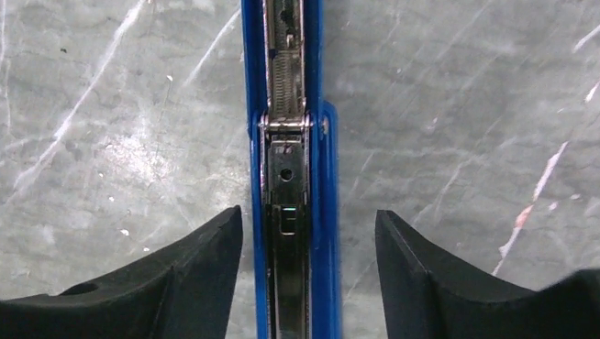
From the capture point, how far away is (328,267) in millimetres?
152

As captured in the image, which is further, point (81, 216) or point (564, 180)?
point (81, 216)

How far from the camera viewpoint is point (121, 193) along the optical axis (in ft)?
0.55

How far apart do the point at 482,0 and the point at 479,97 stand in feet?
0.11

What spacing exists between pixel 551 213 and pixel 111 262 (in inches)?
7.25

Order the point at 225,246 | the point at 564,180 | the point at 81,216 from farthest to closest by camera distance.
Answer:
1. the point at 81,216
2. the point at 564,180
3. the point at 225,246

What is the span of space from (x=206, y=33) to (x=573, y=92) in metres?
0.14

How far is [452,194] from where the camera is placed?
153 mm

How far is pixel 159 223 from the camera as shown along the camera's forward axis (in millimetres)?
170

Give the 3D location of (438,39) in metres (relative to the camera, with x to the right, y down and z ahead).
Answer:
(0.050, -0.047, 0.141)

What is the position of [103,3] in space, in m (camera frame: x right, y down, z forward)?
(-0.072, -0.061, 0.150)

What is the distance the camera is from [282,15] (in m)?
0.12

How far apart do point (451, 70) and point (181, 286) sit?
116 mm

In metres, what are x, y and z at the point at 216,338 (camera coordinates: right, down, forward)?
(-0.024, 0.049, 0.117)

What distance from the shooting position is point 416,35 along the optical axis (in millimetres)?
141

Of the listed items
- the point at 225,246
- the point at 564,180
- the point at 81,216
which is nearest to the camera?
the point at 225,246

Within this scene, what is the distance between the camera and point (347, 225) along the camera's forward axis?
0.16 m

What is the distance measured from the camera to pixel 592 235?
15.1 cm

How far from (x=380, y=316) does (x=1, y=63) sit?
0.601ft

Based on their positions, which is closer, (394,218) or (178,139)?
(394,218)

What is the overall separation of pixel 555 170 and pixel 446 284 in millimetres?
104

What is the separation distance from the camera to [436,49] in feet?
0.46

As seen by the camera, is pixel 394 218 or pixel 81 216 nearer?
pixel 394 218
